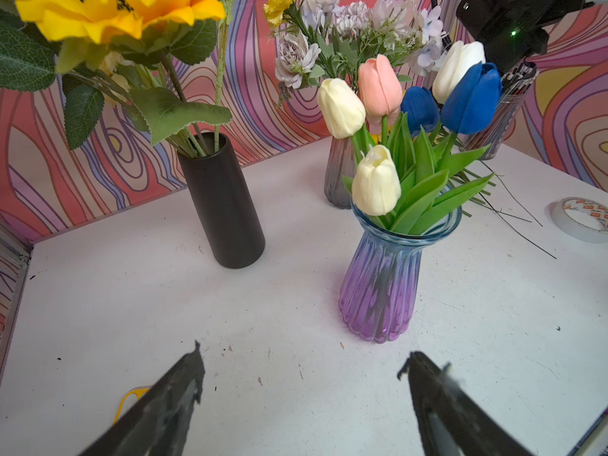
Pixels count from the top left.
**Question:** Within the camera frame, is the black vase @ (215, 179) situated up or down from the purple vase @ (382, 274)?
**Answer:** Up

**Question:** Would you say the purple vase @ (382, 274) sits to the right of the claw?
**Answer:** Yes

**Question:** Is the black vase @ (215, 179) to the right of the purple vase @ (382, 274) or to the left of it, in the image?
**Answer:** Left

